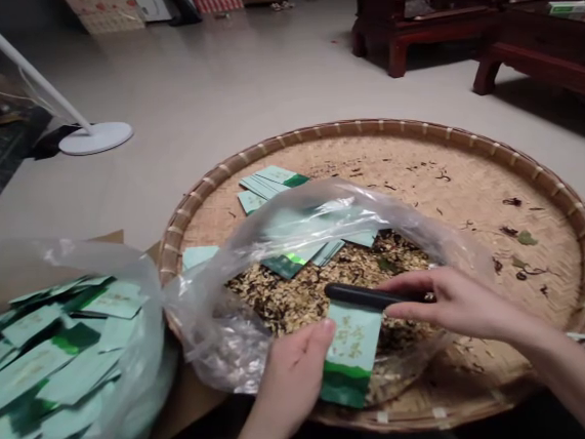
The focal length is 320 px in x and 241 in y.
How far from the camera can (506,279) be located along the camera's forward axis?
46.4cm

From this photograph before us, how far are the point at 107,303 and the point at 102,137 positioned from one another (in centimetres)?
153.5

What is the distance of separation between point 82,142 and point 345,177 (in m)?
1.728

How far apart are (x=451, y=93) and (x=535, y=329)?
1851 mm

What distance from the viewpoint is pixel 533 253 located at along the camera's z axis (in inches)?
18.67

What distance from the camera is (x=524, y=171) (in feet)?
1.757

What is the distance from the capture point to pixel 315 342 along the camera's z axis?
33.2cm

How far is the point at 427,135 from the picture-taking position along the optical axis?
0.663 meters

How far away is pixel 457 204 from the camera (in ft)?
1.850

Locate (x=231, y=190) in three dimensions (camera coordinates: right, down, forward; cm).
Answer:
(-13.3, -8.7, 72.8)

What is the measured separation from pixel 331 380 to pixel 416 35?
2001 millimetres

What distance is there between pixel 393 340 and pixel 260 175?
1.580 feet

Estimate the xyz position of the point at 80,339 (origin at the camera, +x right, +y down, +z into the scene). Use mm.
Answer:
(-281, 206, 522)

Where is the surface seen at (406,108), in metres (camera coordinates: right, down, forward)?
(0.637, -0.817, 1.612)

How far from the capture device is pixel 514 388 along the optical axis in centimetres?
33.9

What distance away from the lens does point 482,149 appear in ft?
1.947

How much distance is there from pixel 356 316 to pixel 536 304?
27.6cm

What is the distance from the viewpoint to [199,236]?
2.122 feet
